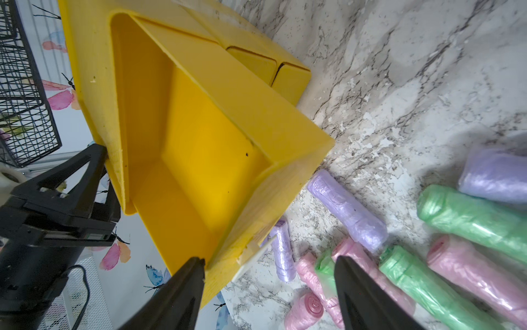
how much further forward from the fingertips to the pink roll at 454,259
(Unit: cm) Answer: Approximately 5.6 centimetres
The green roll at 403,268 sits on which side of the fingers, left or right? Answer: Right
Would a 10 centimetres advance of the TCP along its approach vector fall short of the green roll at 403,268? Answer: No
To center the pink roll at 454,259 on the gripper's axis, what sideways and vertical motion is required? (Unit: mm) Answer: 177 millimetres to the right; 64 millimetres down
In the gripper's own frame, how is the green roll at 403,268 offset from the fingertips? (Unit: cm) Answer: 15.4 centimetres to the right; 10.2 centimetres down; 7.4 centimetres forward
